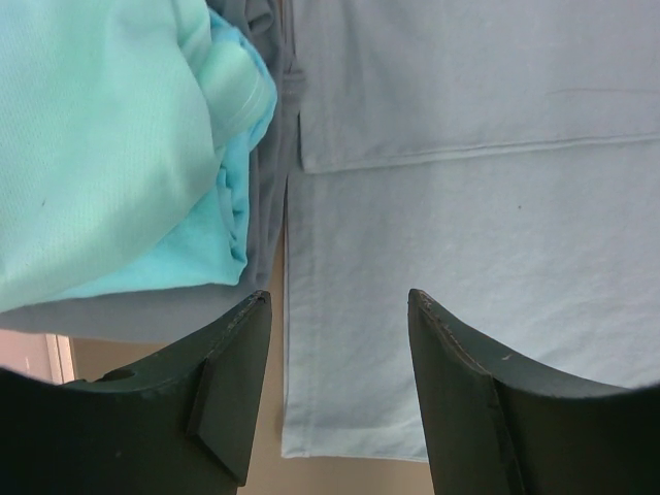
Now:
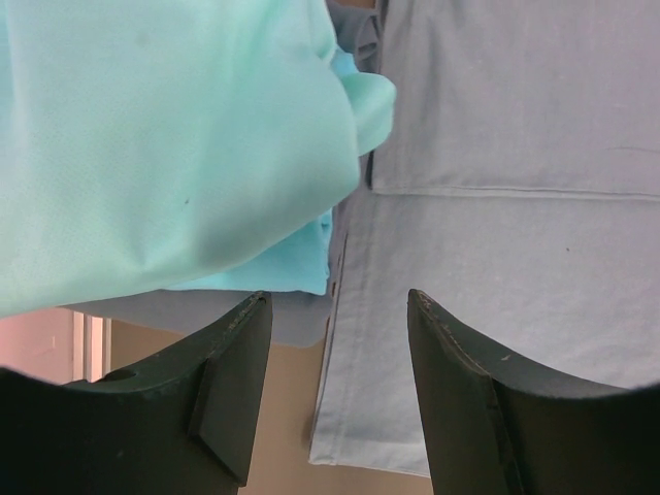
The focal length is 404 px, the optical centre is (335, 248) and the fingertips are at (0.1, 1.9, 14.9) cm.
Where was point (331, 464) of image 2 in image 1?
[304, 456]
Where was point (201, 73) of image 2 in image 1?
[46, 66]
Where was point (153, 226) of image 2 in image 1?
[8, 232]
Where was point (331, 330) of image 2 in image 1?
[287, 320]
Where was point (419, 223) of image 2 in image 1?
[359, 199]
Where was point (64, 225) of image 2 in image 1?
out of view
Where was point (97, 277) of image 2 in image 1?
out of view
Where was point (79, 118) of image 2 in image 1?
out of view
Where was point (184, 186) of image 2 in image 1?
[39, 187]
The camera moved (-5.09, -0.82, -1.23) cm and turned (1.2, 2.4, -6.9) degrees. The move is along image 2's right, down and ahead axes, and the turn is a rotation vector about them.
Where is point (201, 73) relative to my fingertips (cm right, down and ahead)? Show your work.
Match in image 1: (46, 66)
Lens distortion: small
Corrected for the turn = (46, 66) rotated by (-1.2, -2.4, 6.9) degrees = (47, 36)
Parallax in x = 47 - 201 = -154 px
Pixels from centre = 47 - 335 = -288 px
Depth = (focal length * move right - pixels from centre * move ahead) / parallax = (404 * (-5.09) - (-288) * (-1.23)) / (-154) = (-2056.36 - 354.24) / (-154) = -2410.6 / (-154) = 15.7 cm
Right of the camera = (x - centre x) * depth / focal length = (201 - 335) * 15.7 / 404 = -5.2 cm
Down from the camera = (y - centre y) * depth / focal length = (73 - 248) * 15.7 / 404 = -6.8 cm
Offset = (right, down, depth) - fingertips = (-5.2, -6.8, 15.7) - (0.1, 1.9, 14.9) = (-5.3, -8.7, 0.8) cm
Would closing now pinch that exact spot? no
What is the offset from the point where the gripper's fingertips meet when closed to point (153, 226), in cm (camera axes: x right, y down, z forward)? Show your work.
Match in image 1: (8, 232)
Lens distortion: small
Corrected for the turn = (8, 232) rotated by (-1.2, -2.4, 6.9) degrees = (-16, 198)
Parallax in x = -16 - 153 = -169 px
Pixels from centre = -16 - 335 = -351 px
Depth = (focal length * move right - pixels from centre * move ahead) / parallax = (404 * (-5.09) - (-351) * (-1.23)) / (-169) = (-2056.36 - 431.73) / (-169) = -2488.09 / (-169) = 14.7 cm
Right of the camera = (x - centre x) * depth / focal length = (153 - 335) * 14.7 / 404 = -6.6 cm
Down from the camera = (y - centre y) * depth / focal length = (226 - 248) * 14.7 / 404 = -0.8 cm
Offset = (right, down, depth) - fingertips = (-6.6, -0.8, 14.7) - (0.1, 1.9, 14.9) = (-6.7, -2.7, -0.2) cm
Would closing now pinch that exact spot? no
